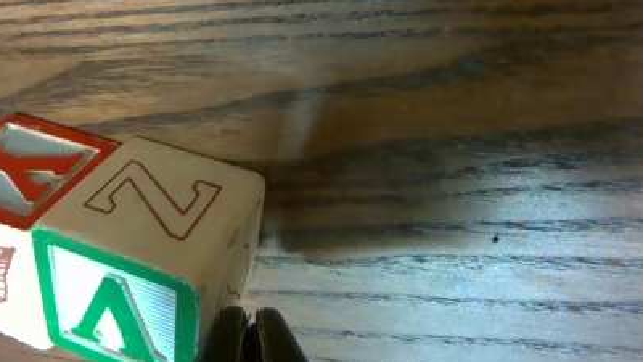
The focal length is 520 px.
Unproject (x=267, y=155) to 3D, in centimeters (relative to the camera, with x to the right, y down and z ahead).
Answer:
(-1.0, -0.5, 9.7)

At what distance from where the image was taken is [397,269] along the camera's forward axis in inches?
4.07

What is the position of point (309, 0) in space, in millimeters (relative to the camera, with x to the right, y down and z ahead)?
(-2, -28, 80)

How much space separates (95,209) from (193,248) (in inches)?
0.74

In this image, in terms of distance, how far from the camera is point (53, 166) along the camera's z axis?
3.65 inches

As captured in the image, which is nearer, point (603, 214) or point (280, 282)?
point (603, 214)

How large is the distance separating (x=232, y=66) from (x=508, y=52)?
1.71 inches

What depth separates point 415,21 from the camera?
7.8 cm

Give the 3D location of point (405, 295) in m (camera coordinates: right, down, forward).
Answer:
(0.016, 0.022, 0.106)

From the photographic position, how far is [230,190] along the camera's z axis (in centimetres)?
9.3

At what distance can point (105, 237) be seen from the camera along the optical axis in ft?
0.259

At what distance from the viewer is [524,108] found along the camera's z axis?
81 millimetres

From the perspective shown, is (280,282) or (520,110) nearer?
(520,110)

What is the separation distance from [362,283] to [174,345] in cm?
4.0

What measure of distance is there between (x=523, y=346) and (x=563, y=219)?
30 mm

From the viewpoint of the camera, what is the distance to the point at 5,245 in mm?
82

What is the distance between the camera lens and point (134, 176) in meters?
0.092

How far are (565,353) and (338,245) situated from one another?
0.045 metres

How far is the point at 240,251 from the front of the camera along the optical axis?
0.095 m
